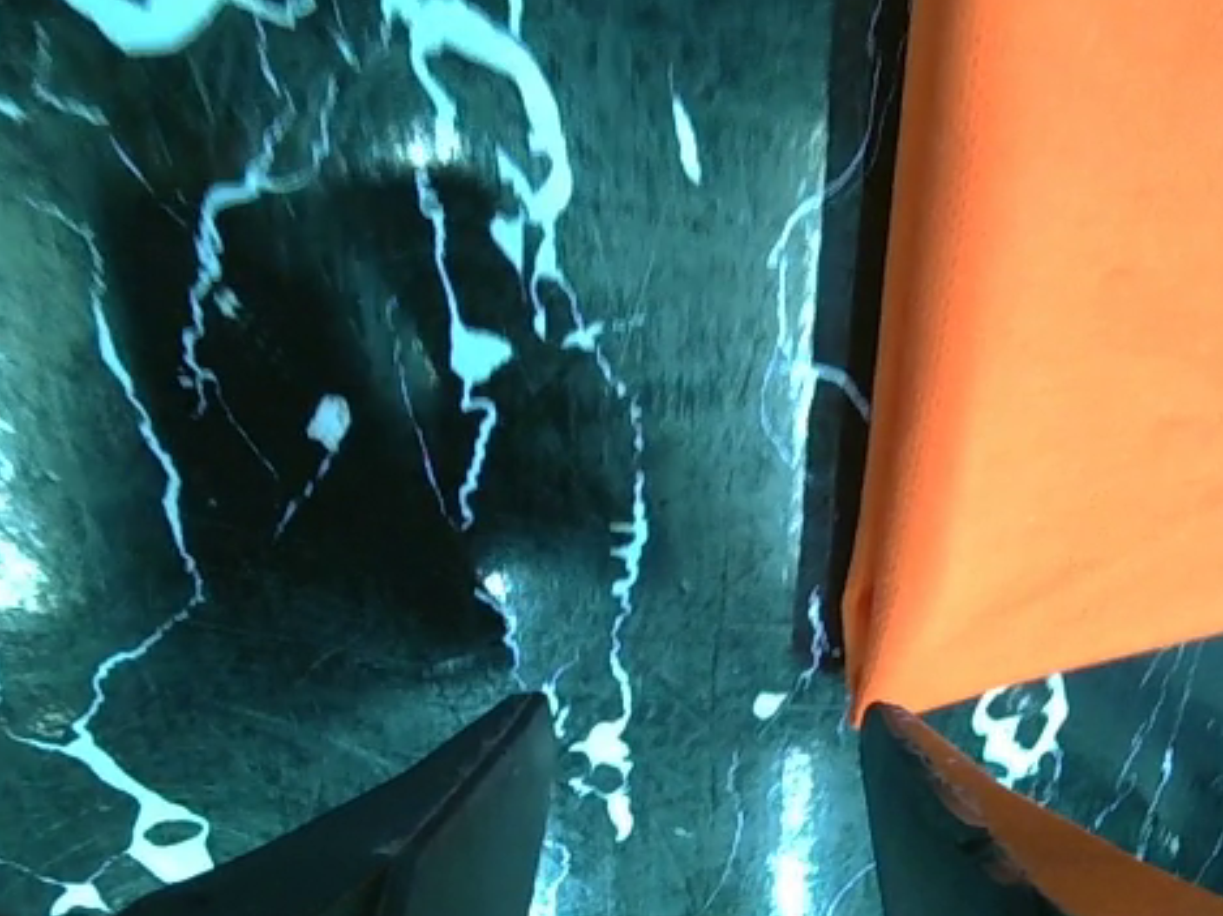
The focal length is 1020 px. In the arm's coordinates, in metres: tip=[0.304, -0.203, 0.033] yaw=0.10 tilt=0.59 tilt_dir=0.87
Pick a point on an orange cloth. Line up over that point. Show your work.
Orange cloth: pixel (1216, 351)
Where the gripper would land: (645, 652)
Gap right in the image ≈ 0.100 m
Gap up in the image ≈ 0.045 m
Image right, in the arm's axes = (cos(yaw), sin(yaw)) = (cos(0.10), sin(0.10)) = (0.995, 0.100)
Image up, in the arm's axes = (-sin(yaw), cos(yaw)) = (-0.100, 0.995)
Move = gap right × image right + gap up × image up = 0.100 × (0.995, 0.100) + 0.045 × (-0.100, 0.995) = (0.095, 0.055) m
New position = tip + move = (0.304, -0.203) + (0.095, 0.055) = (0.399, -0.148) m
Distance to move = √(0.095² + 0.055²) = 0.110 m
Lined up before moving (within 0.02 m)? 0.110 ≥ 0.02, so no
